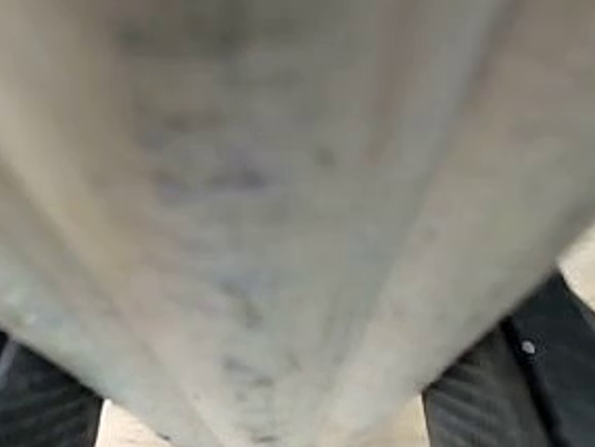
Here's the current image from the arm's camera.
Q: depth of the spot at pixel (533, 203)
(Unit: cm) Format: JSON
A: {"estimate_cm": 4.5}
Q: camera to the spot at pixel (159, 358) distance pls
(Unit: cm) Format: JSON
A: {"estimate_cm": 6.4}
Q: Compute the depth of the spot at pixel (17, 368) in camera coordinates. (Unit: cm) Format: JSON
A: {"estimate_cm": 6.4}
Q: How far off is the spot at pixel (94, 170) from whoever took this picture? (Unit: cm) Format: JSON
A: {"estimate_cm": 4.0}
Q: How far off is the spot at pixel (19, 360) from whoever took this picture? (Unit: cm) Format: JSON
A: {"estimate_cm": 6.4}
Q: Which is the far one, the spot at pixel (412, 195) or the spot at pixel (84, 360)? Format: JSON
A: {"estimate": "spot at pixel (84, 360)"}
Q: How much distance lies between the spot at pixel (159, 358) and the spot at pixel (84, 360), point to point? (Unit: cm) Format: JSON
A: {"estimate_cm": 0.9}
